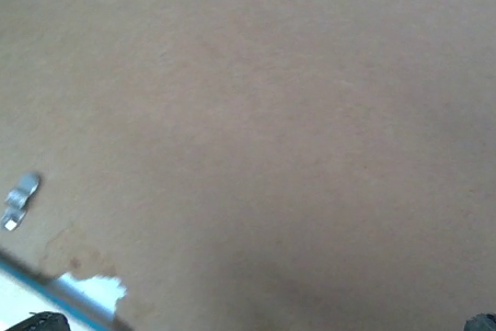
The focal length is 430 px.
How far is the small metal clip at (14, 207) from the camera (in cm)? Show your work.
True span ≈ 2.5 cm
Edge pixels: (5, 229), (31, 173)
Span in the image = √((31 - 5)² + (229 - 173)²) = 62 px
Distance = focal length · true span / span in the image = 430 · 2.5 / 62 = 17.3 cm
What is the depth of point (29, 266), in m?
0.168
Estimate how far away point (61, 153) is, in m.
0.178
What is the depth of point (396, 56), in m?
0.184
